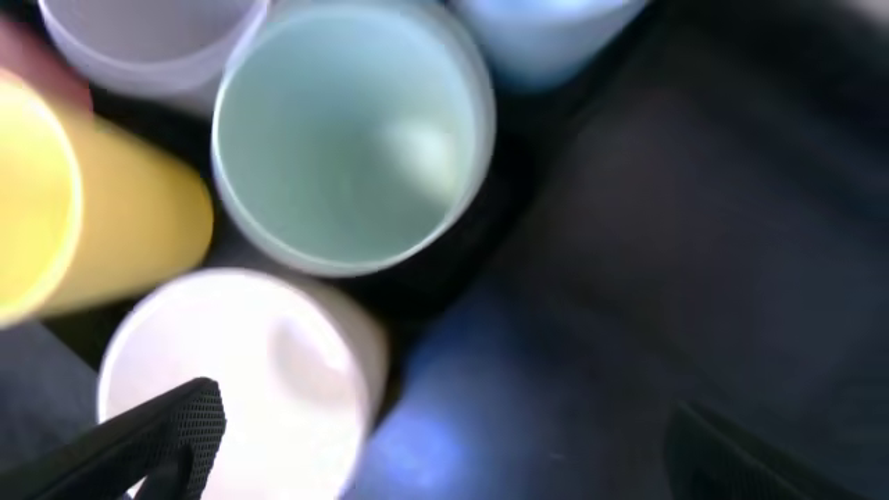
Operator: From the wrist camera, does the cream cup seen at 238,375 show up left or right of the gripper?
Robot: Left
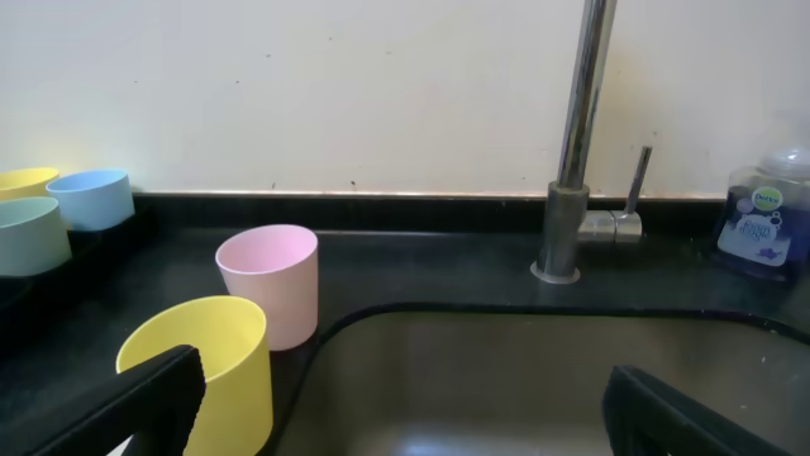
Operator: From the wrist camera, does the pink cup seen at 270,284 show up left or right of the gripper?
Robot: Left
